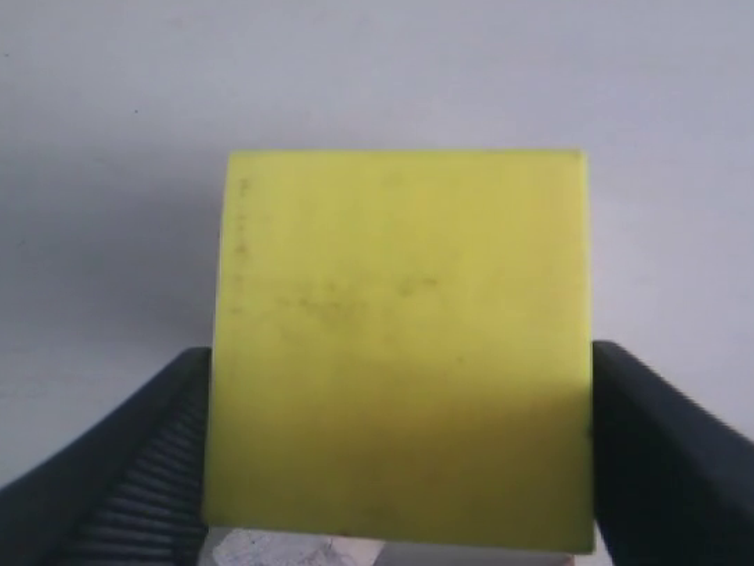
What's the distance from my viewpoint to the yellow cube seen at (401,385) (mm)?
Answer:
100 mm from the camera.
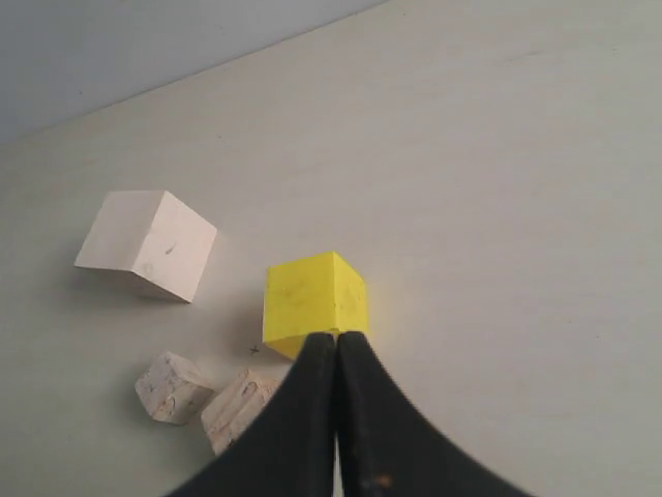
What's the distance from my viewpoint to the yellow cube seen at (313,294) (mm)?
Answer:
361 mm from the camera.
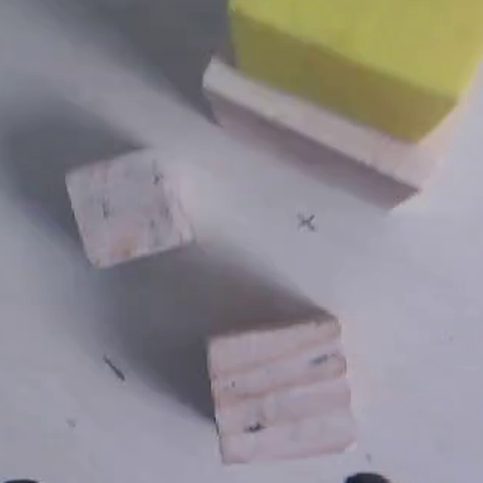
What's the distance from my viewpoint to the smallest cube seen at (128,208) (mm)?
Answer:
285 mm from the camera.
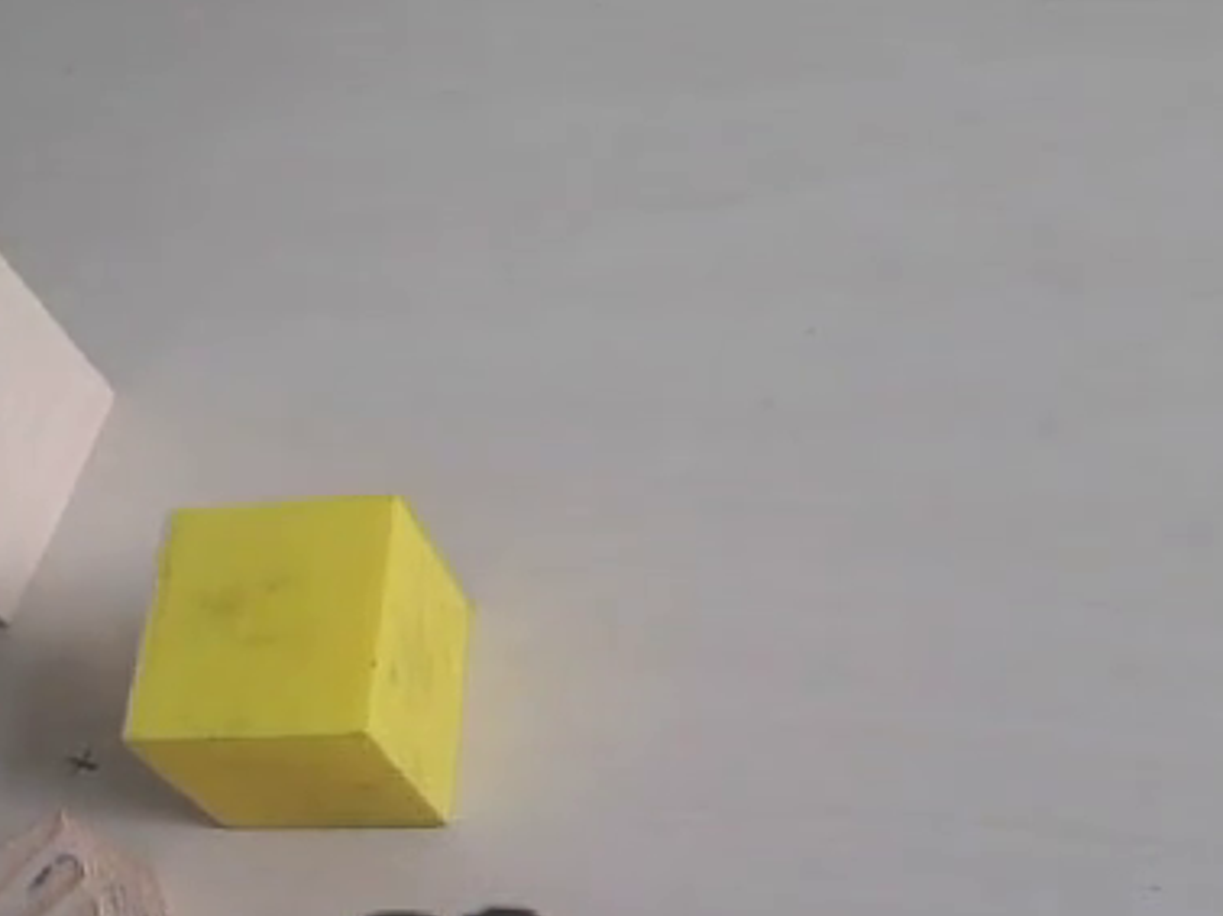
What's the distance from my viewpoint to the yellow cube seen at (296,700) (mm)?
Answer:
343 mm from the camera.
